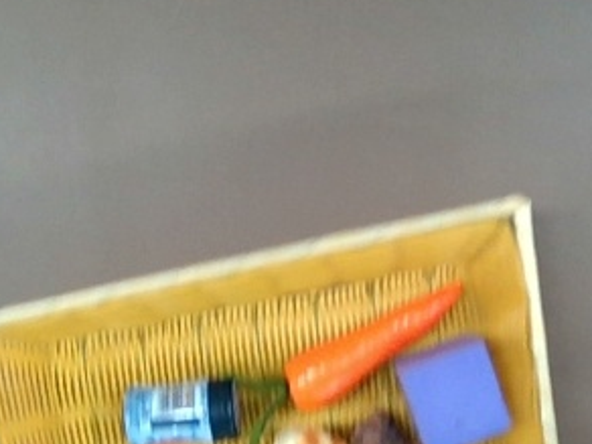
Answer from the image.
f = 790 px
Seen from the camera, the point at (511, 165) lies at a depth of 56.9 cm.
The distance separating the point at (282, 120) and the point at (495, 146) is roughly 15.2 cm.
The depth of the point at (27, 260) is 58.3 cm.
